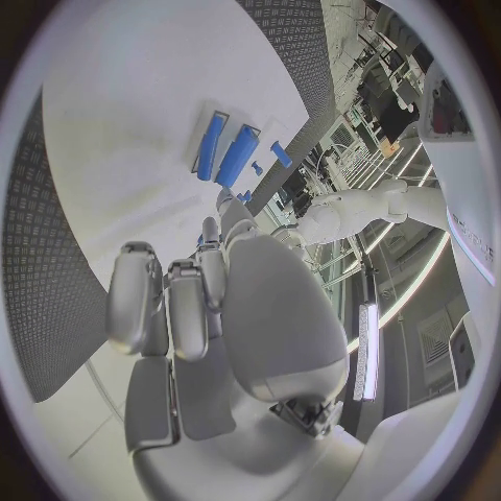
Prompt: What is the longest dimension of the blue block at x=240, y=150 (millimetres)?
Response: 64 millimetres

Prompt: how far away is the blue block at x=240, y=150 from the camera in this shot
Give it in millimetres.
Response: 137 millimetres

